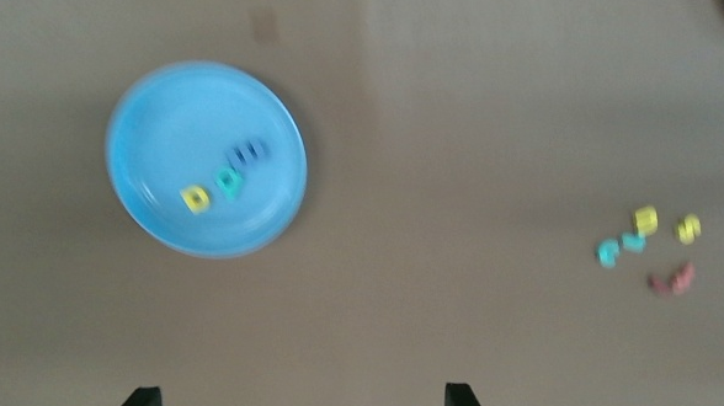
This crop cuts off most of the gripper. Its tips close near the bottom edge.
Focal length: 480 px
<question>Please tell me how far I should go up or down in the tool frame to center on the blue plate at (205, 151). No need to be exact.</question>
<answer>up: 4 inches</answer>
<question>Which way is the blue plate, left or right of the gripper jaws?</question>
<answer>left</answer>
<question>How much approach distance remains between the fingertips and the blue plate? No need to be exact.</question>
<answer>approx. 14 inches</answer>
